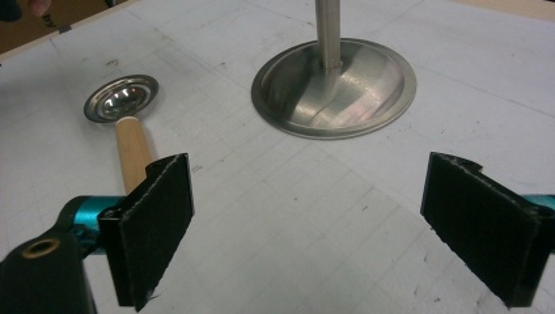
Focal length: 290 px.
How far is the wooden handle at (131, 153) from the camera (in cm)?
21.3
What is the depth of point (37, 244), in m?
0.061
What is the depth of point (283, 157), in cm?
21.5
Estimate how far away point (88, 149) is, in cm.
25.7
